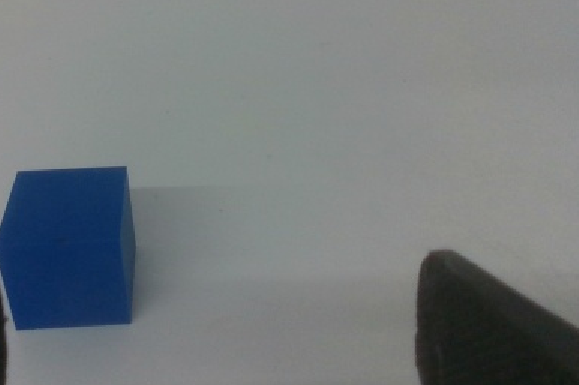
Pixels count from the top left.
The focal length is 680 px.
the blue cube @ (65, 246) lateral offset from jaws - 5.5cm left
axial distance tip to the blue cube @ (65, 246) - 13.4cm
